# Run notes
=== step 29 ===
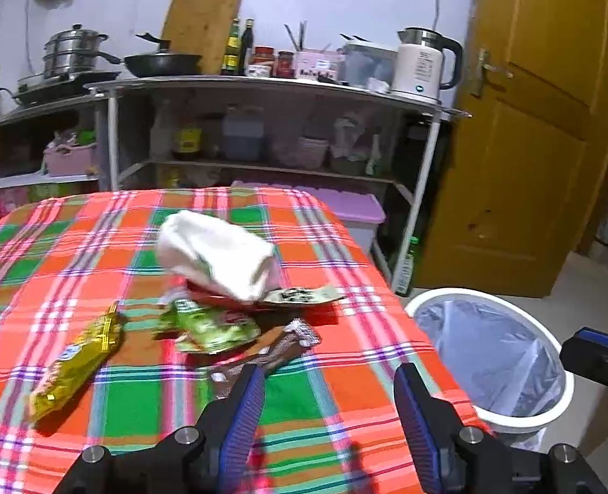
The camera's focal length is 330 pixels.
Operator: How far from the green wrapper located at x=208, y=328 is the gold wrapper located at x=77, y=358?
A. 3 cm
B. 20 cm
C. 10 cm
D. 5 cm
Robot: C
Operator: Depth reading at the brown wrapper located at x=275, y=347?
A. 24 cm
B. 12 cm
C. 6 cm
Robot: A
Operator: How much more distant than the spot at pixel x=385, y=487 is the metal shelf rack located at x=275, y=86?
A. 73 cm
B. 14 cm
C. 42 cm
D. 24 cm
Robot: A
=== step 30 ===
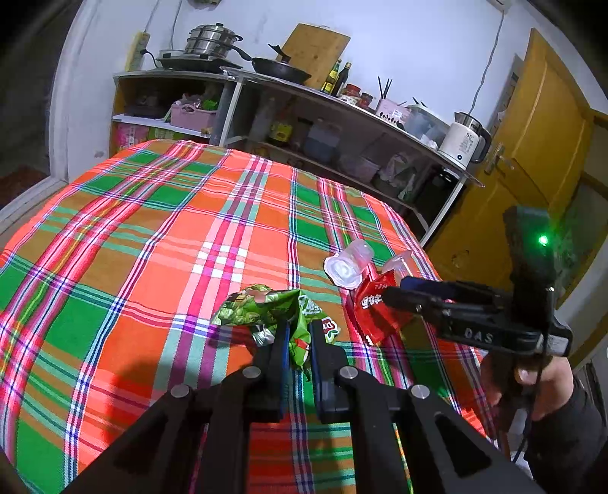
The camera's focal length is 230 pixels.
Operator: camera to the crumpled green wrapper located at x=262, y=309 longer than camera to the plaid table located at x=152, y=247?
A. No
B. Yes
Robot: A
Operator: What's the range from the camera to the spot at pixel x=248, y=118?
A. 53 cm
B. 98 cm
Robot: B
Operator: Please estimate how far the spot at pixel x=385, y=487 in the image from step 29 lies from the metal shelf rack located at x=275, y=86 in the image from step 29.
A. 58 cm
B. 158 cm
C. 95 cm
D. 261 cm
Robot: C
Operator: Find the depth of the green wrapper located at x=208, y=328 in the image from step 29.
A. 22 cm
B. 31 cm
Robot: A
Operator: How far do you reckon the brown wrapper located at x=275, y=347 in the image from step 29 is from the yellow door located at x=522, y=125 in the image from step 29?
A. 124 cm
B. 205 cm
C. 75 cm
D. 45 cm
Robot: A
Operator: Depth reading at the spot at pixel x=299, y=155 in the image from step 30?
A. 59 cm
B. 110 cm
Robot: B
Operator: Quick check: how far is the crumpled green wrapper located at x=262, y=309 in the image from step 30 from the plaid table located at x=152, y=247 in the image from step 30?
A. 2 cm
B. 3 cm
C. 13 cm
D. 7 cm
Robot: C
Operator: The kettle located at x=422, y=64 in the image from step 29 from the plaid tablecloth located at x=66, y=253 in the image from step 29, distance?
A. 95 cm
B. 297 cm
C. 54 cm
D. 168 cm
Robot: A
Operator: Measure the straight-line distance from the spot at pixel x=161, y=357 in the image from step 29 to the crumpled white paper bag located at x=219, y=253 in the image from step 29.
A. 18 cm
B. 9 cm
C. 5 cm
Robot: B
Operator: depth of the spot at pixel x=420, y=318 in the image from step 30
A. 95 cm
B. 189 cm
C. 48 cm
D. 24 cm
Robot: D
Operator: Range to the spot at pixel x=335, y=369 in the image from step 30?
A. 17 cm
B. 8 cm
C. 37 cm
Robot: B
